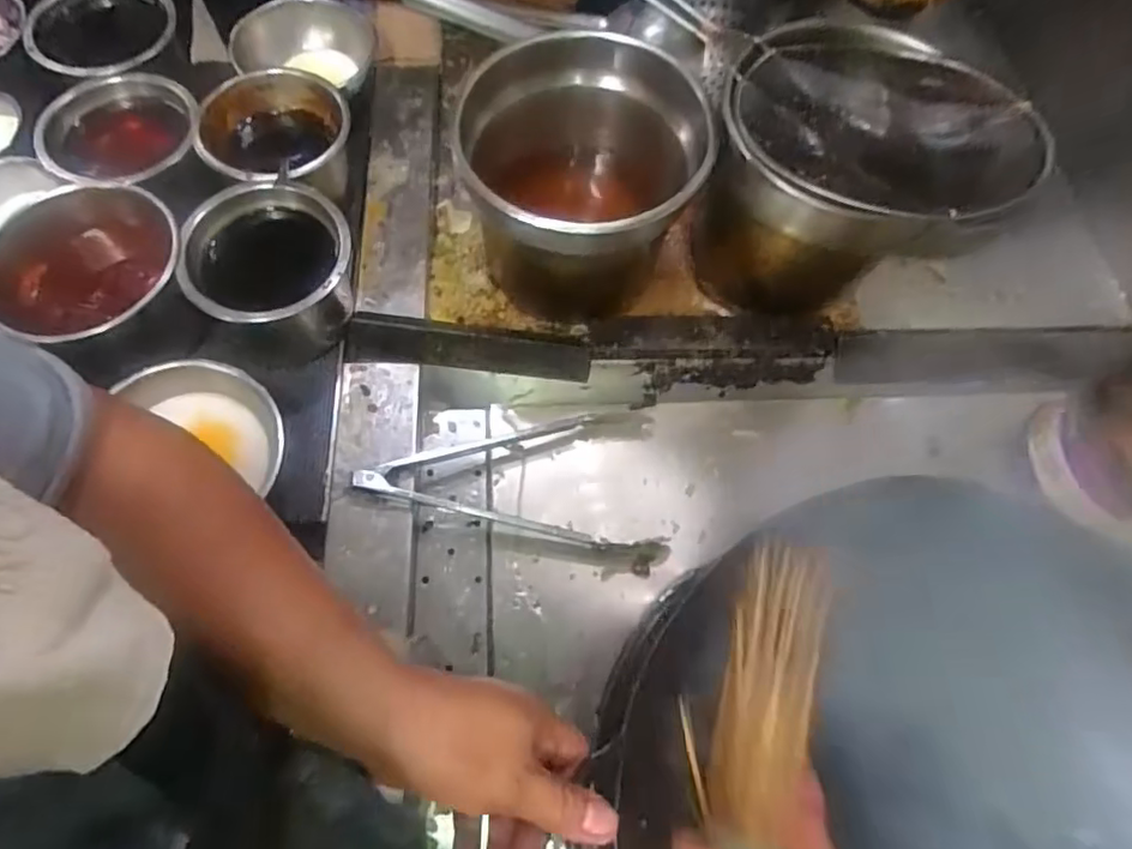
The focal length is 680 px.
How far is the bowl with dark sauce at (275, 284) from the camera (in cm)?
67.2
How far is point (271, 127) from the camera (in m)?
0.693
